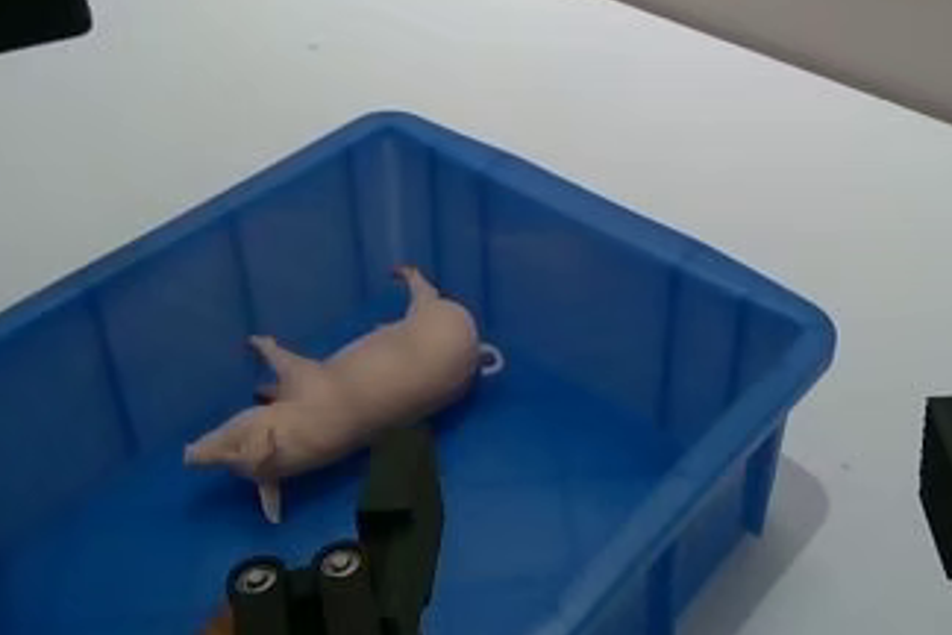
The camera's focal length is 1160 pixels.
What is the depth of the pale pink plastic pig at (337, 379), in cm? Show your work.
Physical size: about 8.6 cm
Edge pixels: (210, 467), (453, 301)
Size in pixels = sqrt((453 - 210)^2 + (467 - 301)^2) = 294 px
Distance = focal length * physical size / size in pixels = 1160 * 8.6 / 294 = 33.9 cm
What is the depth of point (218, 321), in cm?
35.2
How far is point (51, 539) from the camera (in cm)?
32.1
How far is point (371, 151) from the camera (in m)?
0.39
